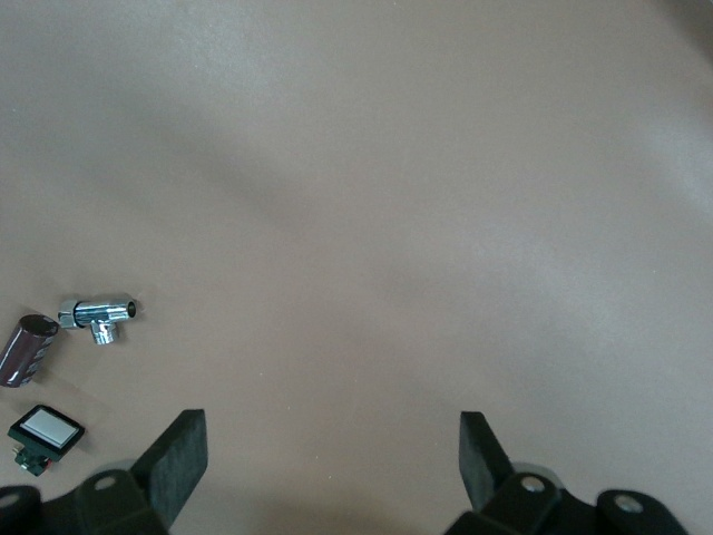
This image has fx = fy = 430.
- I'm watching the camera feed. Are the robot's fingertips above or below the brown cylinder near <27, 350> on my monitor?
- The robot's fingertips appear below the brown cylinder near <27, 350> in the photo.
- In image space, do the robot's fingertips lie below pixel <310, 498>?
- No.
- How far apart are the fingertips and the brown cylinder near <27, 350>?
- roughly 13.6 inches
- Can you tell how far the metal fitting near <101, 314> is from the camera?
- I'd say 14.4 inches.
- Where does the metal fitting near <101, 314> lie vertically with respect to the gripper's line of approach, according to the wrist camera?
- 0.3 inches up in the tool frame.
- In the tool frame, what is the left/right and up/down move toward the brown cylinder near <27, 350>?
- Move 10.9 inches to the left and 0.9 inches down.
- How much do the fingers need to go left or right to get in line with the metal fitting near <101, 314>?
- Should be 8.3 inches to the left.
